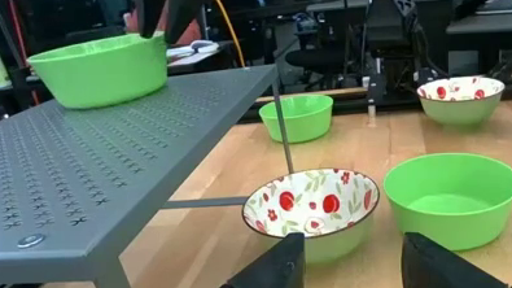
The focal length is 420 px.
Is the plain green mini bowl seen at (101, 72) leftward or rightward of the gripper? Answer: left
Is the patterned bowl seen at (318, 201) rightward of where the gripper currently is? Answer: no
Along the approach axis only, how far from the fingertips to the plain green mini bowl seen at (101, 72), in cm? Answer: 25.9 centimeters
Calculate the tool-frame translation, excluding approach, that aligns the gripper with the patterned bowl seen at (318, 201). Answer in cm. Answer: left: 1.0 centimeters / down: 11.2 centimeters
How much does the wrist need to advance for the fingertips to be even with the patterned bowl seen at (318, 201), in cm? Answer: 29.7 centimeters
